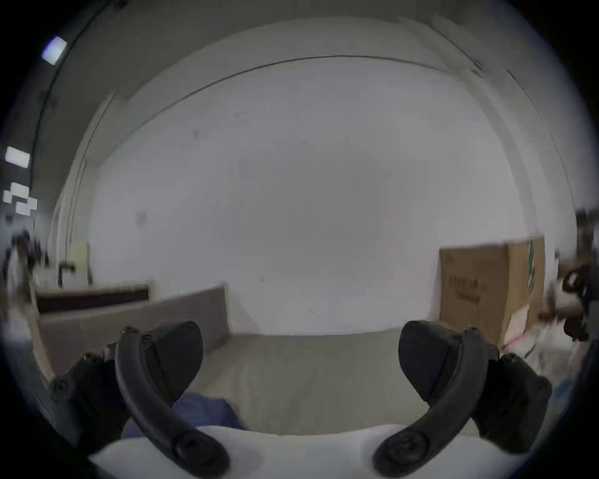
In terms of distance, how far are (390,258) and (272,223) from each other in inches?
31.79

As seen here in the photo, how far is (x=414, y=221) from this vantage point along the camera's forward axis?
1040mm

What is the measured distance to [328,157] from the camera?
116.4cm

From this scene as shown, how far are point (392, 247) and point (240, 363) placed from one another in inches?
43.73

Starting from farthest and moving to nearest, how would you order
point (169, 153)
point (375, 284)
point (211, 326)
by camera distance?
1. point (169, 153)
2. point (375, 284)
3. point (211, 326)

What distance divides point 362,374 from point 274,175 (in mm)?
1293

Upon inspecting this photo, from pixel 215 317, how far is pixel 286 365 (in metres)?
0.548

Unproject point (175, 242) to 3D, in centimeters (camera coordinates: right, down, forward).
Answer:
(-107.2, 2.1, 128.9)

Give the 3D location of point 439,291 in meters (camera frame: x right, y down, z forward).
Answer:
(0.986, 0.362, 0.971)

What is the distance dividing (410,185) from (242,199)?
1.217 metres

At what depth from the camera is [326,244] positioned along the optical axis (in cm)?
111.4

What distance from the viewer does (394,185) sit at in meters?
1.079

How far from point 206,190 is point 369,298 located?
1.461 m

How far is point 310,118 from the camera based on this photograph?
121.6 cm

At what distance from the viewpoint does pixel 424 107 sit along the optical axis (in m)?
1.063

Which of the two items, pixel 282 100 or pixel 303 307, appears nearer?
pixel 303 307

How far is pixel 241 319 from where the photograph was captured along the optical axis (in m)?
1.149

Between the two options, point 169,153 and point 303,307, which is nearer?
point 303,307

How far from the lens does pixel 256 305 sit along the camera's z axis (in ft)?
3.750

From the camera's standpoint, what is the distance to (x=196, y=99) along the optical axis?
1.487 metres

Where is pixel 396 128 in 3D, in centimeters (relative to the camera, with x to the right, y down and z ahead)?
(78.1, -90.1, 110.1)

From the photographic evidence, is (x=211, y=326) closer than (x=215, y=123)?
Yes

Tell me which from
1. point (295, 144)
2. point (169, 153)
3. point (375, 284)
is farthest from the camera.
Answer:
point (169, 153)
